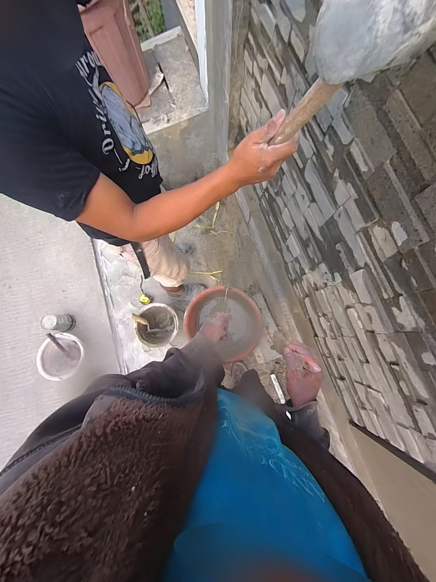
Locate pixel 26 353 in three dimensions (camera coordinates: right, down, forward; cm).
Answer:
(-117.7, 38.3, 133.2)

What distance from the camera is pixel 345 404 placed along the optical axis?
3.276 feet

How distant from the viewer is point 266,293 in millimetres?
1326

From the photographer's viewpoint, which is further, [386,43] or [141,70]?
[141,70]

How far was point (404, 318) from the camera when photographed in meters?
0.556

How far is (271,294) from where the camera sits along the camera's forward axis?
1307 millimetres

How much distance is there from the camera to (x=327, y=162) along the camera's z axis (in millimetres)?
635

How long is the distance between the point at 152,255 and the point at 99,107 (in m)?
0.416

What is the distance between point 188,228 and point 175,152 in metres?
0.499

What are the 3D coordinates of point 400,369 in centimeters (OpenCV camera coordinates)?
(51.8, 22.4, 61.5)

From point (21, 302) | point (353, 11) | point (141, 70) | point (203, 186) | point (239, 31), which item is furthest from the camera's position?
point (21, 302)

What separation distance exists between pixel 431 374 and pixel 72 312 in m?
1.658

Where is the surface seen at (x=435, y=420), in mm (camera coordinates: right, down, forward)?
(561, 334, 558)

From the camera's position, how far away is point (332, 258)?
75.8 centimetres

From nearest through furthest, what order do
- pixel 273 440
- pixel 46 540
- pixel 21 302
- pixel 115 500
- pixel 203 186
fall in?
pixel 46 540 → pixel 115 500 → pixel 273 440 → pixel 203 186 → pixel 21 302

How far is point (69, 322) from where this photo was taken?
4.304 ft

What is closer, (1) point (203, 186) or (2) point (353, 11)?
(2) point (353, 11)

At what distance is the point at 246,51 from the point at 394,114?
2.526 ft

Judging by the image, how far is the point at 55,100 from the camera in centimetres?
31.7

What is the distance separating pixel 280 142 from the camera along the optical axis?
0.351 metres

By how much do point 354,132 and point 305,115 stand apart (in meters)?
0.337

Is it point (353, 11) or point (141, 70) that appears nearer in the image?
point (353, 11)

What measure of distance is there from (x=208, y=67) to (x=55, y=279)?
1.483 m
